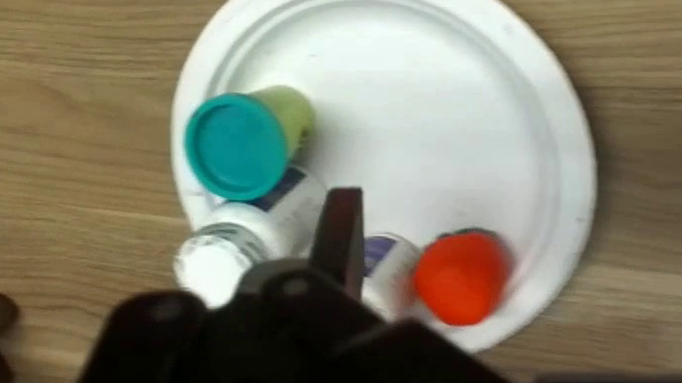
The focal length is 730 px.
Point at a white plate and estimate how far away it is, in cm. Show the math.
Pixel: (452, 131)
Edges: (195, 44), (590, 220)
Size in pixels = sqrt((590 - 195)**2 + (220 - 44)**2) = 432 px
Physical size ~ 21.3 cm
Depth = focal length * physical size / size in pixels = 730 * 21.3 / 432 = 36.0 cm
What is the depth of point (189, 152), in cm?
34.0
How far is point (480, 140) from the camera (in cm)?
36.2
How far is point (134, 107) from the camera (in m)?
0.406
